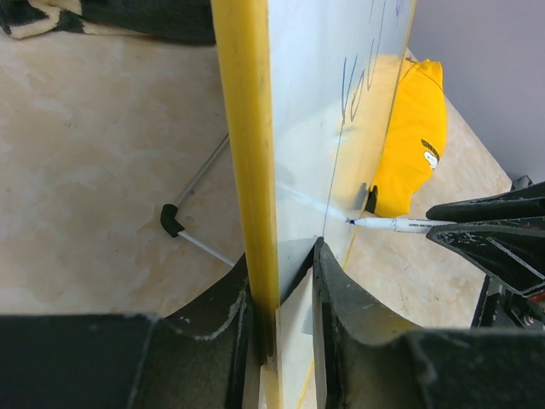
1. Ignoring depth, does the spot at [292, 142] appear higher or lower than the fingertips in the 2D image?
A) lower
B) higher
B)
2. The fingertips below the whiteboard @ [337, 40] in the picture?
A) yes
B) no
A)
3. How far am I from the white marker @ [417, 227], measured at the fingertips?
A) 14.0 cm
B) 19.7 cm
A)
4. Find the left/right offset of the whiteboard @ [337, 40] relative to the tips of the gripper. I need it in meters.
0.014 m right
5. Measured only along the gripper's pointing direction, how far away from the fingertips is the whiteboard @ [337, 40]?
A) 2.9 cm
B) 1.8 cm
B)
